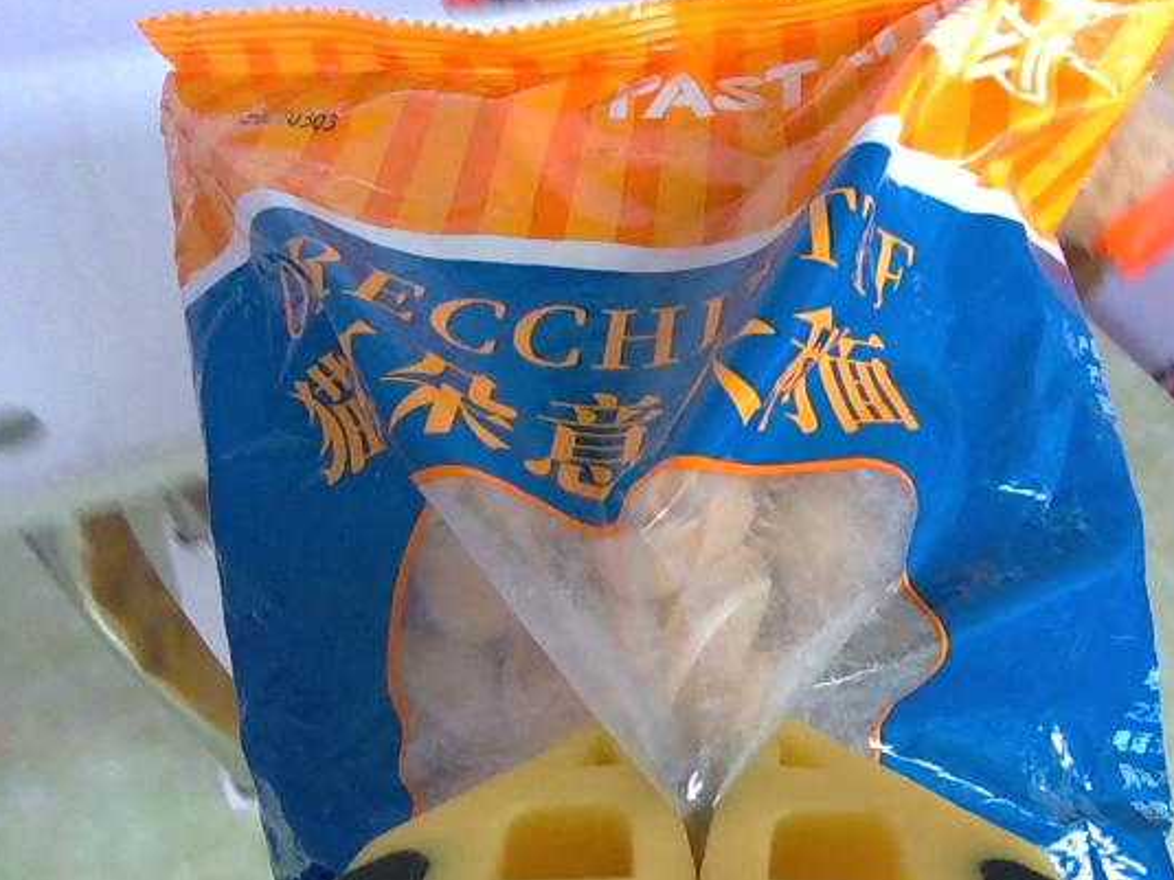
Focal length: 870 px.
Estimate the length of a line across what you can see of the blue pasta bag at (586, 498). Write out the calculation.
Actual span ≈ 12.8 cm
Opposite edges: (214, 528), (1122, 455)
Span in the image = √((1122 − 214)² + (528 − 455)²) = 911 px
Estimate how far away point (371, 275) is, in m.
0.12
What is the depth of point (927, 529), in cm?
11.1
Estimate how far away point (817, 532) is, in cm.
9.7
